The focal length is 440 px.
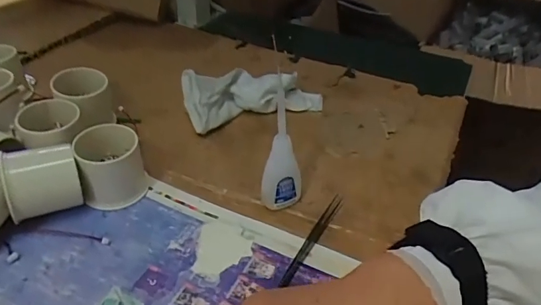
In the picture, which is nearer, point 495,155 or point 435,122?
point 435,122

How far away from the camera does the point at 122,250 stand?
329mm

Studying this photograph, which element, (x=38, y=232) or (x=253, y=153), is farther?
(x=253, y=153)

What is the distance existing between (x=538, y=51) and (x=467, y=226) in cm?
154.7

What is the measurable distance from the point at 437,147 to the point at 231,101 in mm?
228

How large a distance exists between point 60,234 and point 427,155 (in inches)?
13.59

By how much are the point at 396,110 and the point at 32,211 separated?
1.248 feet

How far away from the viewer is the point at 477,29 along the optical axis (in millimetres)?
1465

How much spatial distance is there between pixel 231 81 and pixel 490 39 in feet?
4.333

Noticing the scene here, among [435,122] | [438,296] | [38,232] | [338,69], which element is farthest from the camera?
[338,69]

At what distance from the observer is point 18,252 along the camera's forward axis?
32.1 centimetres

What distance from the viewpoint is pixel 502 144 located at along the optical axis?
40.81 inches

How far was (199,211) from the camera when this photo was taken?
367mm

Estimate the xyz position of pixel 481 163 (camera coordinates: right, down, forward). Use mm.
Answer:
(511, 26, 1053)

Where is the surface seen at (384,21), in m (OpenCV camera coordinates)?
(0.303, -0.347, 1.152)

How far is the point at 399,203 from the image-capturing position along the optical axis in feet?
1.246

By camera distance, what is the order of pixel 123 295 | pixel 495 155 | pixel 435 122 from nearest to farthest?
pixel 123 295
pixel 435 122
pixel 495 155

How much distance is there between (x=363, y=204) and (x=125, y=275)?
0.201 meters

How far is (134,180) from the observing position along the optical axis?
37.4 centimetres

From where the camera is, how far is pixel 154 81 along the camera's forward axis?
1.734ft

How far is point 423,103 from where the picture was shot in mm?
517

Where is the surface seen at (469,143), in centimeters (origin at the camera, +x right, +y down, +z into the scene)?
(47.0, -2.1, 103.0)

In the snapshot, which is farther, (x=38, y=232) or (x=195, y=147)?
(x=195, y=147)
